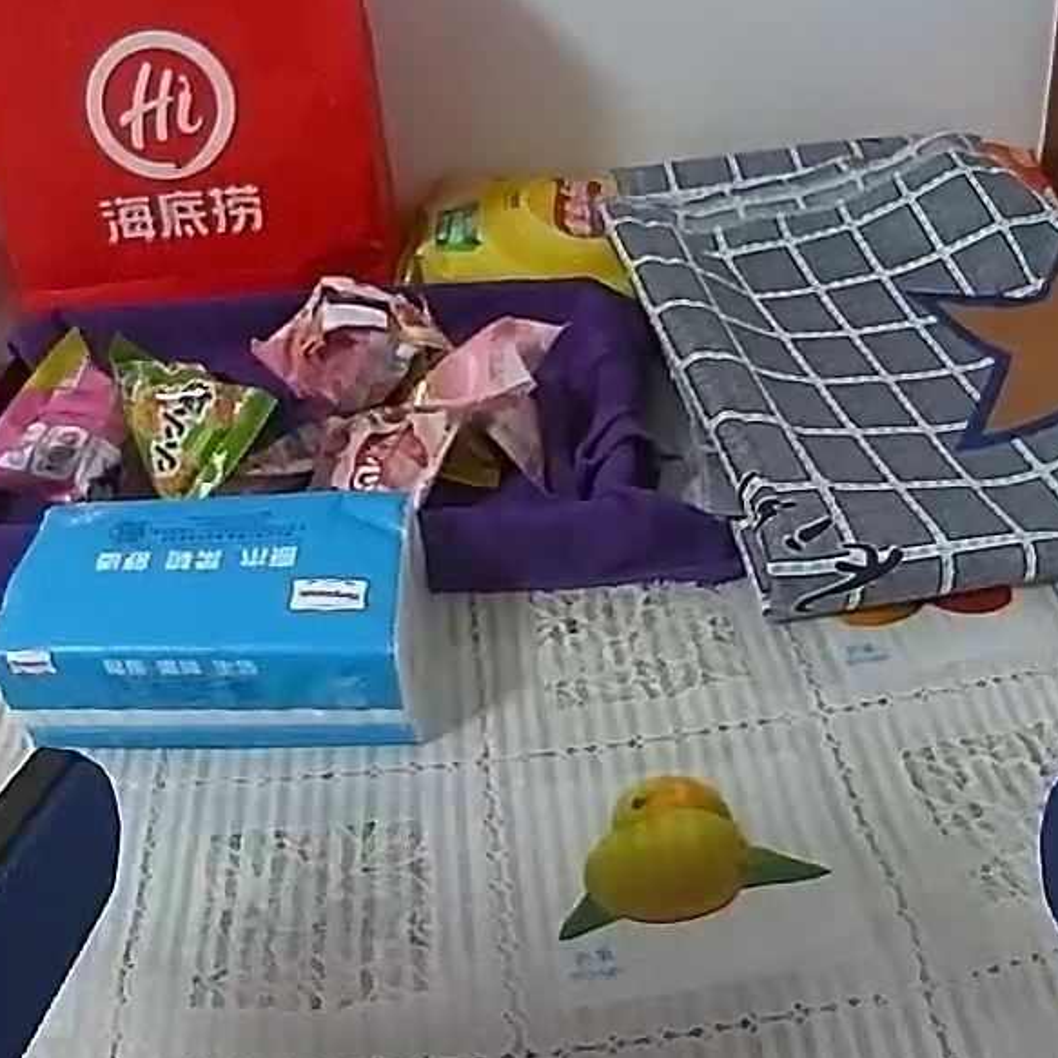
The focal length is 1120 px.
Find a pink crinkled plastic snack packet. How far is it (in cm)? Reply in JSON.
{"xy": [352, 343], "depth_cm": 48.4}
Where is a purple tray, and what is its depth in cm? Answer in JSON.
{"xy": [605, 523], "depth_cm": 44.5}
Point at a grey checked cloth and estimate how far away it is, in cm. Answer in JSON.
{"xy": [795, 278], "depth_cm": 60.6}
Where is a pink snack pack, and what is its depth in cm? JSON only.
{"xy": [60, 432], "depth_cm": 45.7}
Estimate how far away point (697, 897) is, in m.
0.331
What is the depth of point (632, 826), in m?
0.358
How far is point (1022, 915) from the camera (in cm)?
31.3
